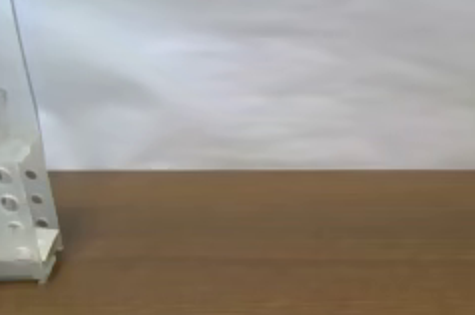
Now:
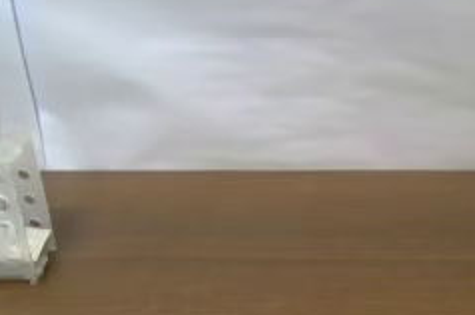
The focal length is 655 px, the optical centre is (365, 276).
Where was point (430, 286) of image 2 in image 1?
[430, 286]
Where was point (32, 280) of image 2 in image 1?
[41, 280]
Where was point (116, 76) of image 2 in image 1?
[117, 77]
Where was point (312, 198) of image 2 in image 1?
[312, 198]
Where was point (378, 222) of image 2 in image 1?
[378, 222]
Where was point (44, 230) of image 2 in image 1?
[52, 230]
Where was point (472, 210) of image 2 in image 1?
[472, 210]
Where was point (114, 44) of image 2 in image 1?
[115, 45]
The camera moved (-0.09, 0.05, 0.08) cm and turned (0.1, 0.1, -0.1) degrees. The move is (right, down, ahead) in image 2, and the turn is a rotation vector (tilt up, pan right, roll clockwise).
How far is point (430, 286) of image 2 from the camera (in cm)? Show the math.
Same point in image 1: (430, 286)
Lens distortion: small
Without the rotation = (430, 286) rotated by (-0.1, -0.1, 0.1) degrees = (429, 287)
Parallax in x = 429 - 430 = -1 px, too small to triangulate
Depth: about 46.8 cm
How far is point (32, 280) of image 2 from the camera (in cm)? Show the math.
Same point in image 1: (41, 280)
Lens distortion: small
Without the rotation = (41, 280) rotated by (-0.1, -0.1, 0.1) degrees = (40, 281)
Parallax in x = 40 - 32 = 8 px, too small to triangulate
Depth: about 44.4 cm
